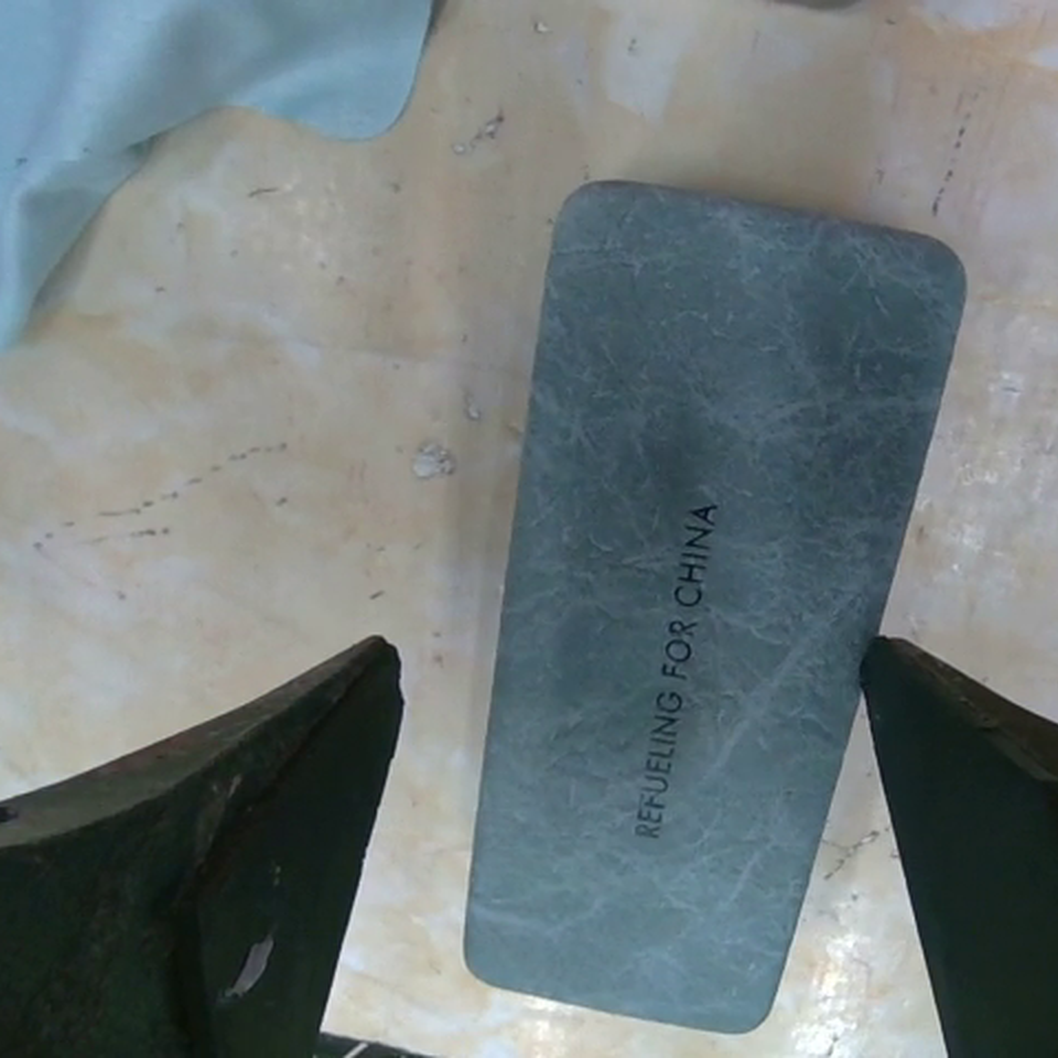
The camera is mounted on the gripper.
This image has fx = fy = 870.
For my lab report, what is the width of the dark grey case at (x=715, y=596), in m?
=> 0.063 meters
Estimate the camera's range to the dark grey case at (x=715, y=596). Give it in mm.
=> 148 millimeters
